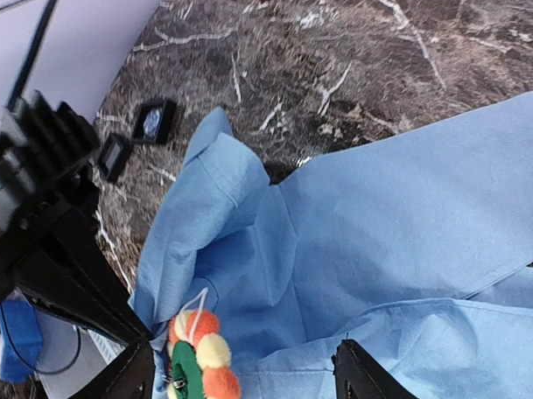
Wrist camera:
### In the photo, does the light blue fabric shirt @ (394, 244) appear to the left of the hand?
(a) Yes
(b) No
b

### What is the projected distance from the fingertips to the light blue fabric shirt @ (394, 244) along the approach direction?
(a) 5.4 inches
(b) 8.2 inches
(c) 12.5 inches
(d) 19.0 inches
a

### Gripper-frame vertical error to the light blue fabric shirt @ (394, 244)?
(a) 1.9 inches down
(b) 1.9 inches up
a

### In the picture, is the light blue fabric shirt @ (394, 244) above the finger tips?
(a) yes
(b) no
a

